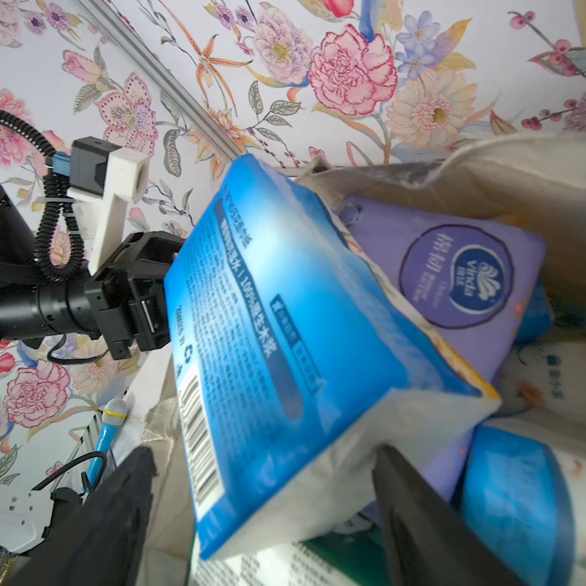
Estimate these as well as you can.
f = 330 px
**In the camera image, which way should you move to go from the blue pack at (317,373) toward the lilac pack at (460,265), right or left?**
right

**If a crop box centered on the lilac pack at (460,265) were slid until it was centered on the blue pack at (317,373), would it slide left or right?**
left

